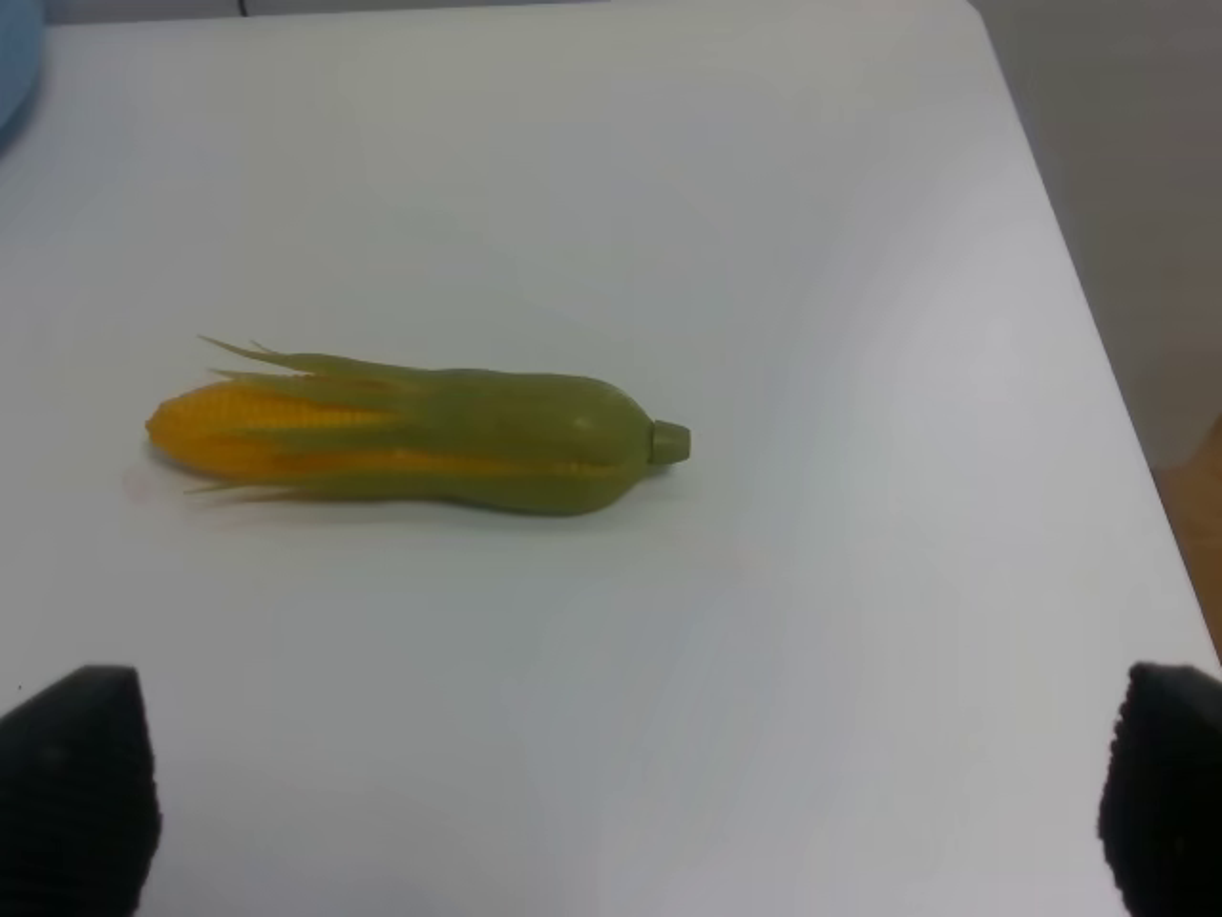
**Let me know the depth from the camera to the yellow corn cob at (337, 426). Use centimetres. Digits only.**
42.1

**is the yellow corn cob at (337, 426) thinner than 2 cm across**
No.

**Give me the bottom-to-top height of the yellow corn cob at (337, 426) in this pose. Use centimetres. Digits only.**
4.0

